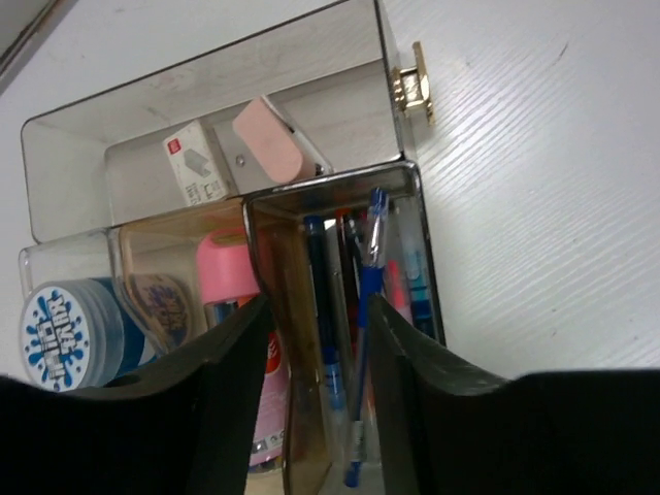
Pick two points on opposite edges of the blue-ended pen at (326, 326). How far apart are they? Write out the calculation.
Physical span ≈ 11.2 cm
Endpoints: (312, 216), (338, 410)
Span in pixels = sqrt((338 - 312)^2 + (410 - 216)^2) = 196 px
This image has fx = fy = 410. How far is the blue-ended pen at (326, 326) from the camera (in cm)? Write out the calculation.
Distance from the camera = focal length * physical span / span in pixels = 410 * 11.2 / 196 = 23.4 cm
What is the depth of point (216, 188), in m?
0.252
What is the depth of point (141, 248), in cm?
22.6
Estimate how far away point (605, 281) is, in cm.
20.0
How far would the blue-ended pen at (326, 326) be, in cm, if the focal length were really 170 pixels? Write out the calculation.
Distance from the camera = focal length * physical span / span in pixels = 170 * 11.2 / 196 = 9.7 cm
